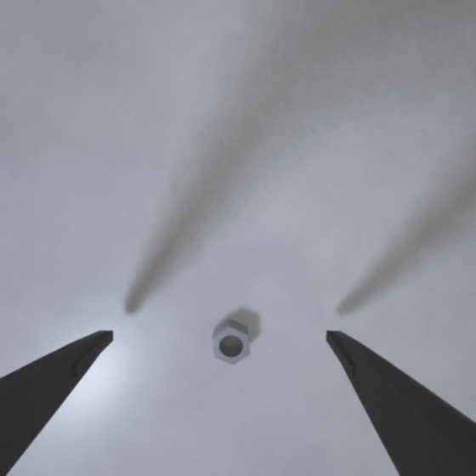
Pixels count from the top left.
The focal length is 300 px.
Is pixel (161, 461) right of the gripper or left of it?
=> That's left.
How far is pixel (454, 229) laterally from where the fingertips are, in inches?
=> Estimate: 4.1 in to the right.
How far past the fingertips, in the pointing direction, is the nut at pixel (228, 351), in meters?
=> Close to 0.006 m.
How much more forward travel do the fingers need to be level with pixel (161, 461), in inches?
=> Approx. 0.6 in.
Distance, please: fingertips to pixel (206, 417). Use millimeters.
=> I estimate 50 mm.
